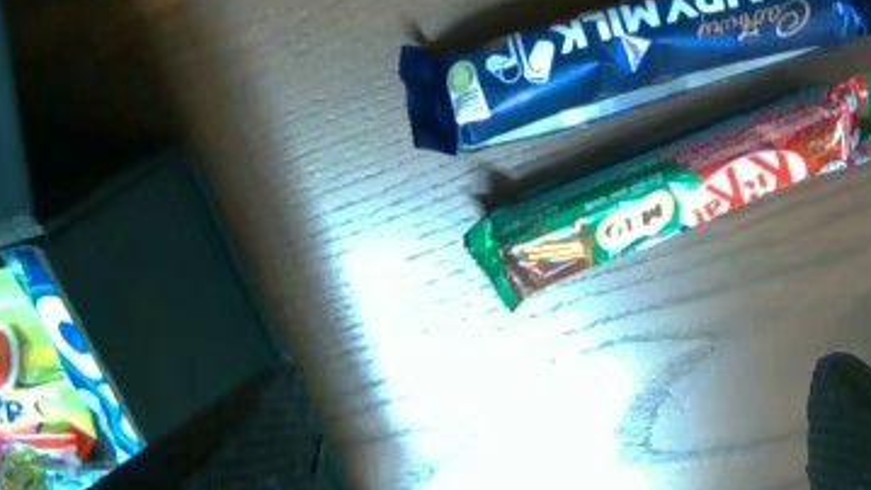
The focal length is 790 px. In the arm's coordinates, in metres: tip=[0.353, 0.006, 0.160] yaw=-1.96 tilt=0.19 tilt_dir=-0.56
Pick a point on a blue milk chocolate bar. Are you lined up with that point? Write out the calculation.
Blue milk chocolate bar: at (564, 73)
Where the gripper would land: (535, 127)
Error right in the picture ≈ 0.008 m
Error up in the picture ≈ 0.016 m
Picture right, in the arm's axes = (cos(yaw), sin(yaw)) = (cos(-1.96), sin(-1.96)) = (-0.379, -0.925)
Picture up, in the arm's axes = (-sin(yaw), cos(yaw)) = (0.925, -0.379)
Move = error right × picture right + error up × picture up = 0.008 × (-0.379, -0.925) + 0.016 × (0.925, -0.379) = (0.012, -0.013) m
Target = tip + move = (0.353, 0.006) + (0.012, -0.013) = (0.365, -0.007) m
Length of the move = √(0.012² + (-0.013)²) = 0.018 m
Lined up (within 0.02 m)? 0.018 < 0.02, so yes
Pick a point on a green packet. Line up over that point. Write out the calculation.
Green packet: at (612, 214)
Where the gripper would land: (535, 127)
Error right in the picture ≈ 0.025 m
Error up in the picture ≈ -0.029 m
Picture right, in the arm's axes = (cos(yaw), sin(yaw)) = (cos(-1.96), sin(-1.96)) = (-0.379, -0.925)
Picture up, in the arm's axes = (-sin(yaw), cos(yaw)) = (0.925, -0.379)
Move = error right × picture right + error up × picture up = 0.025 × (-0.379, -0.925) + (-0.029) × (0.925, -0.379) = (-0.036, -0.012) m
Target = tip + move = (0.353, 0.006) + (-0.036, -0.012) = (0.317, -0.006) m
Length of the move = √((-0.036)² + (-0.012)²) = 0.038 m
Lined up already (within 0.02 m)? 0.038 ≥ 0.02, so no
